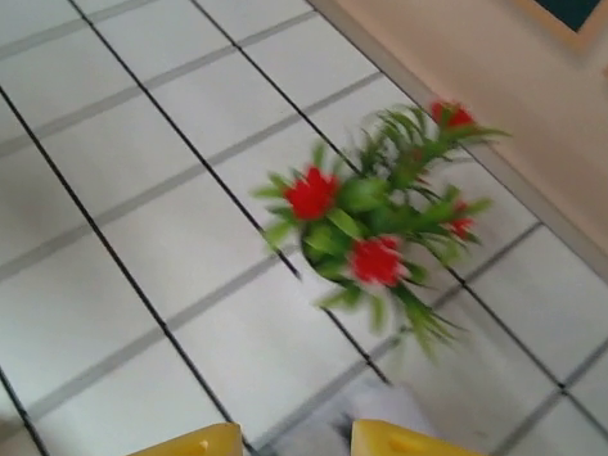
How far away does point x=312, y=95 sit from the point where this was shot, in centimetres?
46.6
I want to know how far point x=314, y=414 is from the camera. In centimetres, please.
32.3
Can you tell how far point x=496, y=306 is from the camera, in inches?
15.1
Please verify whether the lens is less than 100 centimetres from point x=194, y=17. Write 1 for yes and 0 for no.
1
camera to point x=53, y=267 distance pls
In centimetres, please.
35.0
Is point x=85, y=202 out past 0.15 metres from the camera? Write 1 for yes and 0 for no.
1
